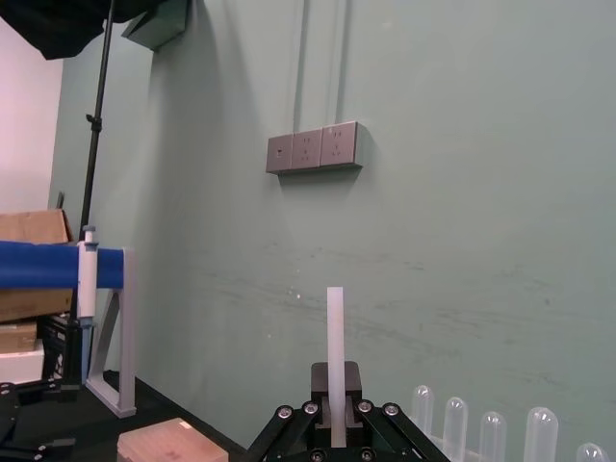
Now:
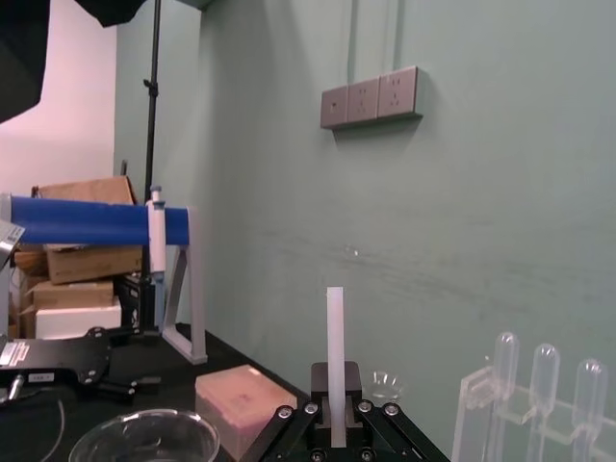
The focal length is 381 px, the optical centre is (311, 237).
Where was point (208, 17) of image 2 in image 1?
[160, 58]
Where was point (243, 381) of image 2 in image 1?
[171, 437]
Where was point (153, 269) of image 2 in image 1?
[80, 314]
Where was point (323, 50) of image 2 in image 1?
[271, 99]
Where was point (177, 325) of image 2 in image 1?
[105, 373]
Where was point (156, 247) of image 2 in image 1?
[85, 291]
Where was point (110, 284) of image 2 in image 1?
[33, 326]
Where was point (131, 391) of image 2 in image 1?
[37, 456]
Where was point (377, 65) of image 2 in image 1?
[321, 118]
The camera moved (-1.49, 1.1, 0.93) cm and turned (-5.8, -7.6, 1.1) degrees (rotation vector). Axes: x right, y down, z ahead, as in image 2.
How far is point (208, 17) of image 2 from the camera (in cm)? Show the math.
In image 1: (160, 58)
Lens distortion: small
Without the rotation = (160, 58) rotated by (5.8, 7.6, -1.1) degrees = (206, 20)
Shift in y = 20 − 17 = 3 px, too small to triangulate
Depth by eye ≈ 143.5 cm
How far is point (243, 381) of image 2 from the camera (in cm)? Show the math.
In image 1: (171, 437)
Lens distortion: small
Without the rotation = (171, 437) rotated by (5.8, 7.6, -1.1) degrees = (234, 386)
Shift in x = 234 − 243 = -9 px, too small to triangulate
Depth by eye ≈ 50.5 cm
